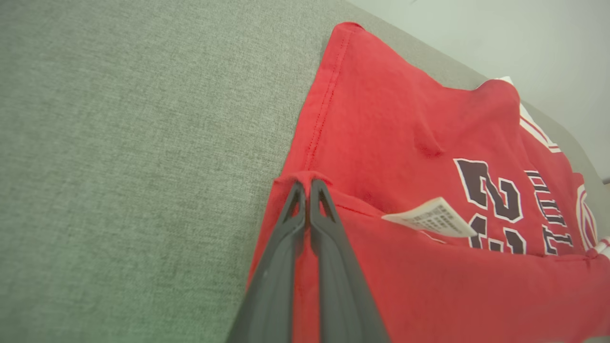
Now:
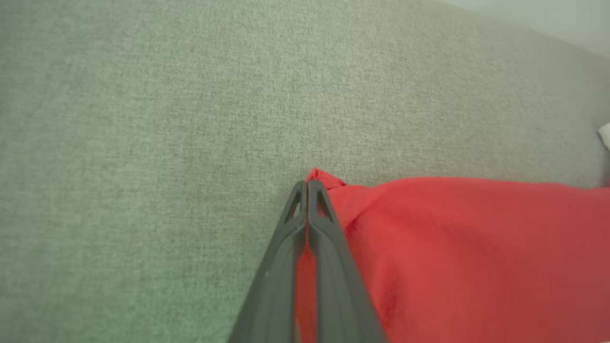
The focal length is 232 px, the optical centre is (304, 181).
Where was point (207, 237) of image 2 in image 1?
[244, 51]
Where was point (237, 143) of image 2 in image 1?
[268, 23]
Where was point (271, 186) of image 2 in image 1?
[285, 46]
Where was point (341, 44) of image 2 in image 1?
[333, 13]
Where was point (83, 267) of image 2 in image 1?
[165, 36]
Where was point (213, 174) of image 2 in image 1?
[252, 29]
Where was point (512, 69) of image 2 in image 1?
[437, 65]
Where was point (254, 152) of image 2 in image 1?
[278, 30]
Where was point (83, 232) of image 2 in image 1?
[170, 23]
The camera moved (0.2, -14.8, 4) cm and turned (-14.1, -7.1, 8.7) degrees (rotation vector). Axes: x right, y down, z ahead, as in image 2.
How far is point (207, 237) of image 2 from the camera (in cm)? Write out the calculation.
In image 1: (244, 51)
Lens distortion: small
Without the rotation = (244, 51) rotated by (14.1, 7.1, -8.7) degrees = (239, -20)
Shift in y = -20 − 237 = -257 px
Pixels from centre = -20 − 181 = -201 px
Depth = (focal length × move down − pixels from centre × move ahead) ÷ shift = (232 × (-14.8) − (-201) × 4) ÷ (-257) = (-3433.6 − (-804)) ÷ (-257) = -2629.6 ÷ (-257) = 10.2 cm
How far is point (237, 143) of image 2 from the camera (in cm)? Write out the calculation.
In image 1: (268, 23)
Lens distortion: small
Without the rotation = (268, 23) rotated by (14.1, 7.1, -8.7) degrees = (259, -67)
Shift in y = -67 − 143 = -210 px
Pixels from centre = -67 − 181 = -248 px
Depth = (focal length × move down − pixels from centre × move ahead) ÷ shift = (232 × (-14.8) − (-248) × 4) ÷ (-210) = (-3433.6 − (-992)) ÷ (-210) = -2441.6 ÷ (-210) = 11.6 cm
